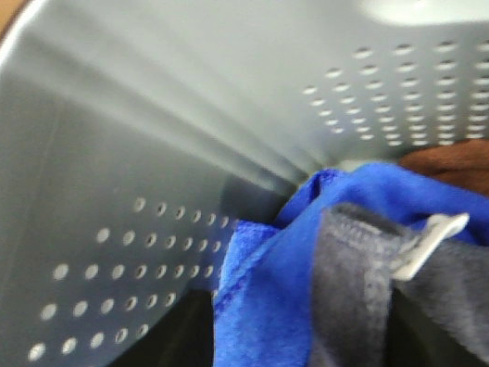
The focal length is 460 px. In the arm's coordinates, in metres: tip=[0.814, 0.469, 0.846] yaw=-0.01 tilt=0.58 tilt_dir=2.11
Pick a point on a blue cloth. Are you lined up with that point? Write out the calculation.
Blue cloth: pixel (259, 335)
Spot straight below the gripper: (305, 315)
Error right in the picture ≈ -0.016 m
Error up in the picture ≈ -0.007 m
Picture right, in the arm's axes = (cos(yaw), sin(yaw)) = (cos(-0.01), sin(-0.01)) = (1.000, -0.010)
Picture up, in the arm's axes = (-sin(yaw), cos(yaw)) = (0.010, 1.000)
Move = error right · picture right + error up · picture up = -0.016 · (1.000, -0.010) + (-0.007) · (0.010, 1.000) = (-0.016, -0.007) m
Target = tip + move = (0.814, 0.469) + (-0.016, -0.007) = (0.798, 0.462) m
Length of the move = √((-0.016)² + (-0.007)²) = 0.017 m
Lined up (within 0.02 m)? 0.017 < 0.02, so yes
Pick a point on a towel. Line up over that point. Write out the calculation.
Towel: pixel (357, 316)
Spot straight below the gripper: (305, 315)
Error right in the picture ≈ 0.016 m
Error up in the picture ≈ 0.002 m
Picture right, in the arm's axes = (cos(yaw), sin(yaw)) = (cos(-0.01), sin(-0.01)) = (1.000, -0.010)
Picture up, in the arm's axes = (-sin(yaw), cos(yaw)) = (0.010, 1.000)
Move = error right · picture right + error up · picture up = 0.016 · (1.000, -0.010) + 0.002 · (0.010, 1.000) = (0.016, 0.002) m
Target = tip + move = (0.814, 0.469) + (0.016, 0.002) = (0.830, 0.471) m
Length of the move = √(0.016² + 0.002²) = 0.016 m
Lined up to begin with (within 0.02 m)? 0.016 < 0.02, so yes
